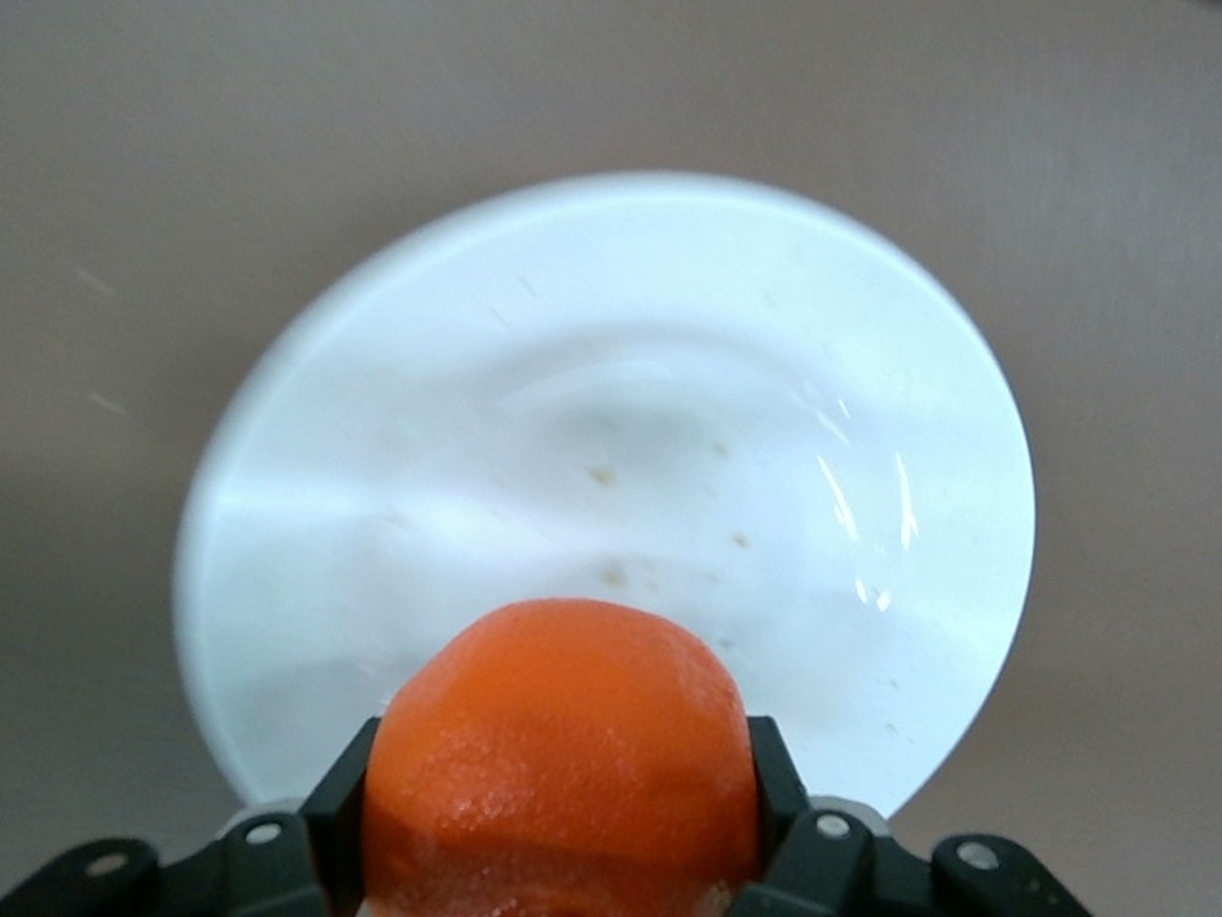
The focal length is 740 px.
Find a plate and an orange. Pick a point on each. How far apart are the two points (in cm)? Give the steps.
Plate: pixel (676, 396), depth ≈ 20.2 cm
Orange: pixel (562, 772), depth ≈ 10.8 cm
Difference in the image plane ≈ 6.8 cm
Depth difference = 20.2 - 10.8 = 9.4 cm
Total distance = sqrt(difference in the image plane^2 + depth difference^2) = sqrt(6.8^2 + 9.4^2) = 11.6 cm
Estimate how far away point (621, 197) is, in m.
0.18
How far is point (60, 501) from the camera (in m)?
0.19
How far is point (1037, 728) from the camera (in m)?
0.28
